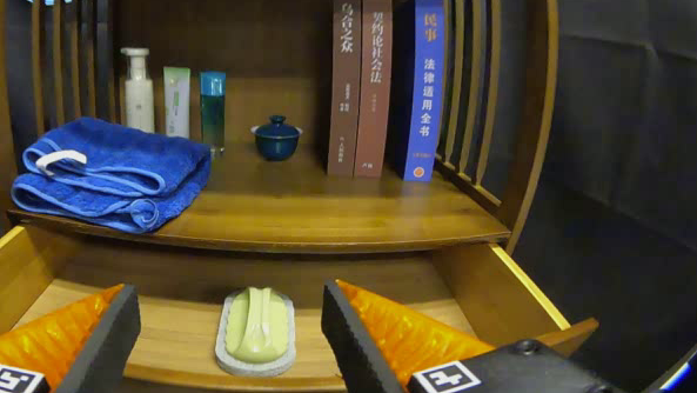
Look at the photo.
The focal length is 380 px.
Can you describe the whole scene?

A wooden cabinet with slatted sides has a shelf with a folded blue towel, some toiletry containers, a small dark lidded pot and three upright books. Below the shelf is an open drawer with a pale green and grey object inside. Two orange and black gripper fingers are in the foreground, and dark fabric hangs on the right.

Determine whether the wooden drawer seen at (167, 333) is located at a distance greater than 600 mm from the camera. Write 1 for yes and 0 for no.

0

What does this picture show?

A gripper with orange fingers reaches toward an open wooden drawer beneath a shelf holding various household items.

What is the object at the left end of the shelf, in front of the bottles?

A folded blue towel

